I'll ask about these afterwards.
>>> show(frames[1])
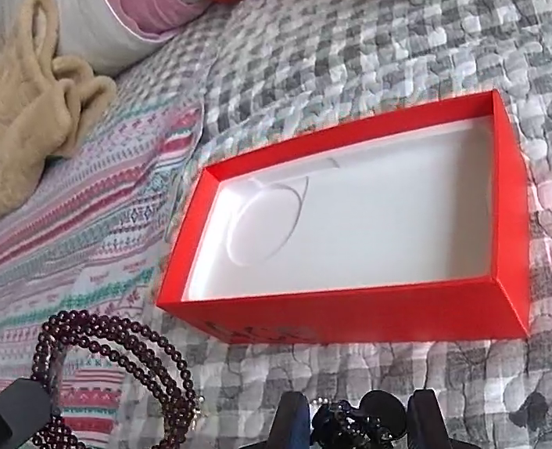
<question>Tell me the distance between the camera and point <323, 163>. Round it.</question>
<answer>10 in, roughly.</answer>
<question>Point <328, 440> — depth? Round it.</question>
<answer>The depth is 5 in.</answer>
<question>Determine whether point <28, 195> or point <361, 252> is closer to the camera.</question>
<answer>Point <361, 252> is nearer the lens.</answer>
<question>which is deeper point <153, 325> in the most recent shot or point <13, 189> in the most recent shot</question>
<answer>Point <13, 189> in the most recent shot is the more distant one.</answer>
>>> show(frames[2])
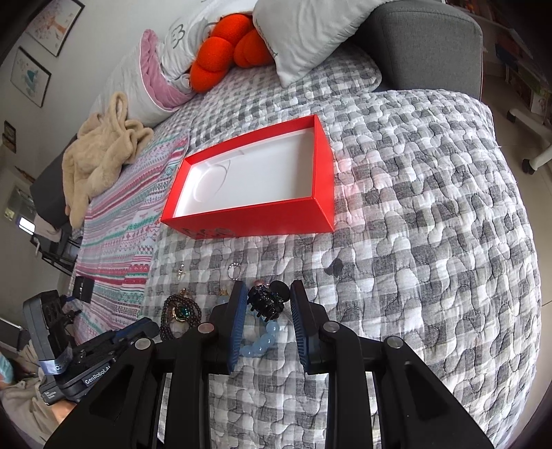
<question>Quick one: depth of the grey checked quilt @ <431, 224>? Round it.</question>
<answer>5 in.</answer>
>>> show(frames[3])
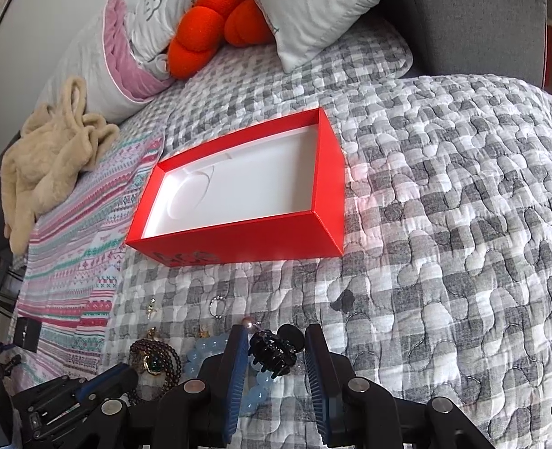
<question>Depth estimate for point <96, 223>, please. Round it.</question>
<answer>Somewhere near 22 in.</answer>
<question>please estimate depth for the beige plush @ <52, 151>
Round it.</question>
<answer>Estimated at 30 in.</answer>
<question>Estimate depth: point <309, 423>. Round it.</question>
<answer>5 in or so.</answer>
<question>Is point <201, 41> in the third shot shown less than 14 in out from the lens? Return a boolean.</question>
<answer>False</answer>
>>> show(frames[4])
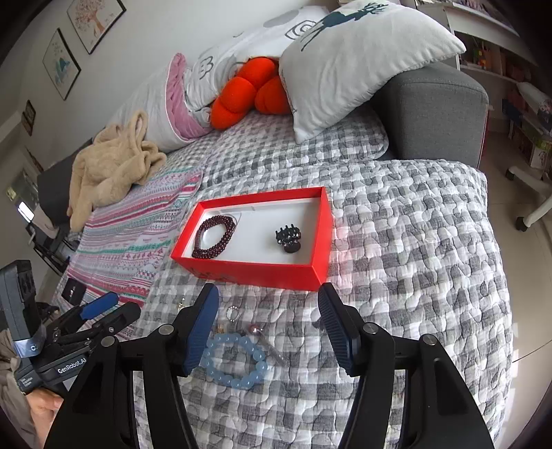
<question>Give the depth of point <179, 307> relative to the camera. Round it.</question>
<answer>It's 10 in away.</answer>
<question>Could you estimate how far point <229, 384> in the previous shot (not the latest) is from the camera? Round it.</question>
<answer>I'd say 3 in.</answer>
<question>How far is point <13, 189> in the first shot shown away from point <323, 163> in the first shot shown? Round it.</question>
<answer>Around 32 in, point to point.</answer>
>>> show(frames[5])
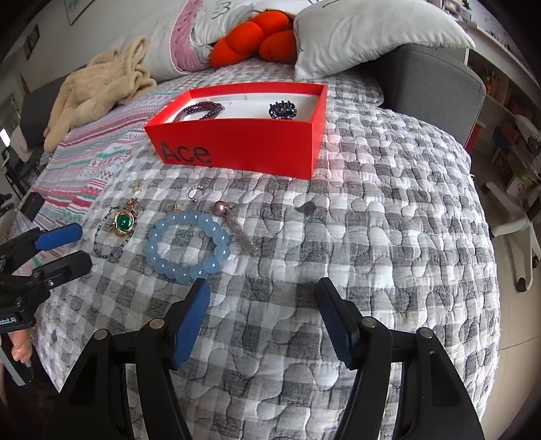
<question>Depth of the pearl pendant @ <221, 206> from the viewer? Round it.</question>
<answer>The camera is 7 in from the pearl pendant @ <221, 206>.</answer>
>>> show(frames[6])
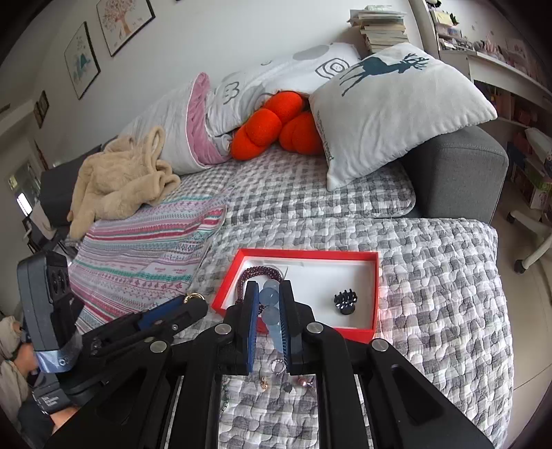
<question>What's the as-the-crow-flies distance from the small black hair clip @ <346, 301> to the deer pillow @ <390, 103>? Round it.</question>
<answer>Estimated: 13 in.</answer>
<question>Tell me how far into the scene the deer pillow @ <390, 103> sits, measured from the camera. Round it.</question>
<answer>Roughly 11 in.</answer>
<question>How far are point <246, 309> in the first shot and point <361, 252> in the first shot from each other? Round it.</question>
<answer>Just about 2 in.</answer>
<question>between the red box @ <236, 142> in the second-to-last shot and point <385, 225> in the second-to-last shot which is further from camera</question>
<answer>The farther one is the red box @ <236, 142> in the second-to-last shot.</answer>
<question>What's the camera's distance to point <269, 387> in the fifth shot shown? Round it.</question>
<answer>Approximately 4 in.</answer>
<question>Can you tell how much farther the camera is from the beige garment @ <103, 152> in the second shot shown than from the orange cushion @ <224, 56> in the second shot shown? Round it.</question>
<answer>It's 9 in deeper.</answer>
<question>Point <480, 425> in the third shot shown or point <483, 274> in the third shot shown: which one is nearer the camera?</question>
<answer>Point <480, 425> in the third shot shown, it seems.</answer>
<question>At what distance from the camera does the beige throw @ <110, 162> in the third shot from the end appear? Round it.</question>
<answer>The beige throw @ <110, 162> in the third shot from the end sits about 32 in away.</answer>
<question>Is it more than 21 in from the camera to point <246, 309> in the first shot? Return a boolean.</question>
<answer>False</answer>
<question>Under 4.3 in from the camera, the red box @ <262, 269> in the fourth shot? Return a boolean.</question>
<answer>False</answer>
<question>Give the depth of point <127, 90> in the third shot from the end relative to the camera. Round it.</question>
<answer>Maybe 35 in.</answer>
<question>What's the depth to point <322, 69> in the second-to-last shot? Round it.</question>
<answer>Looks like 13 in.</answer>
